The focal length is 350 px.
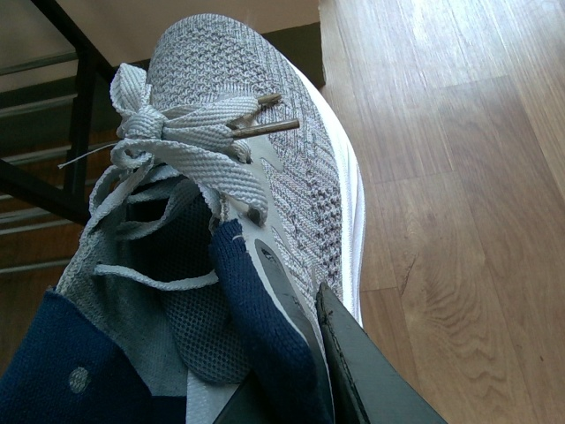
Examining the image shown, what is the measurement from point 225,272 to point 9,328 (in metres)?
0.705

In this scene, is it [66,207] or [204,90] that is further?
[66,207]

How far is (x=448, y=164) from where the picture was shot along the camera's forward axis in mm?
511

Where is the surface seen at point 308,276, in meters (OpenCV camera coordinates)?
(0.007, 0.017, 0.099)

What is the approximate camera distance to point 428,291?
46.2 centimetres

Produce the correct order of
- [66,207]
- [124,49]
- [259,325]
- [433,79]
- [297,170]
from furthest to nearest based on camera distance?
[433,79] → [124,49] → [66,207] → [297,170] → [259,325]

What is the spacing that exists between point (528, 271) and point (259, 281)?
1.652 ft

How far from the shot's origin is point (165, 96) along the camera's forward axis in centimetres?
14.3

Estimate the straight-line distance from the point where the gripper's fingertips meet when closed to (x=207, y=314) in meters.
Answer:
0.034

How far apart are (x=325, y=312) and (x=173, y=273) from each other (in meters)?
0.060

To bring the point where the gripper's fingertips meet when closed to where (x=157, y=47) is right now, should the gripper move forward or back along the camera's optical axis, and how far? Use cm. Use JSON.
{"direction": "forward", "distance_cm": 6.6}

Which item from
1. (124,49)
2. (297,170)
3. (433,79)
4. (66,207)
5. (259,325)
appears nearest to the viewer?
(259,325)

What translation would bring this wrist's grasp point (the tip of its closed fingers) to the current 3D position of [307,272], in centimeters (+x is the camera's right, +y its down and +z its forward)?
(-0.1, -0.6, 0.1)

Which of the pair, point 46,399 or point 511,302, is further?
point 511,302

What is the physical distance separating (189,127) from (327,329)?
0.219ft

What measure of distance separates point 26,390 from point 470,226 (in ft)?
1.676

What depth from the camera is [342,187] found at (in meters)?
0.136

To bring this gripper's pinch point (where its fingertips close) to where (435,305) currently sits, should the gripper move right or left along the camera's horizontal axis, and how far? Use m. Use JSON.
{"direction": "right", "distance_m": 0.191}

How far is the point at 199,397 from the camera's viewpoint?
107mm

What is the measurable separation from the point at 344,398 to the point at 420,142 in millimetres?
524

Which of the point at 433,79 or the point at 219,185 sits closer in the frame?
the point at 219,185

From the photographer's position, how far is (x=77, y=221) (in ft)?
1.142

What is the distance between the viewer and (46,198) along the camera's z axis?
304mm

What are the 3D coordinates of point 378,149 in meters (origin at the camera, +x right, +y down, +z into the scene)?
(0.145, -0.101, 0.533)

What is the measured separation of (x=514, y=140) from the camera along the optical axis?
1.673 ft

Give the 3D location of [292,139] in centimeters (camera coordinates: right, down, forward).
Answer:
(0.4, -2.9, 13.1)

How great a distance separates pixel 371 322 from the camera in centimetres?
46.0
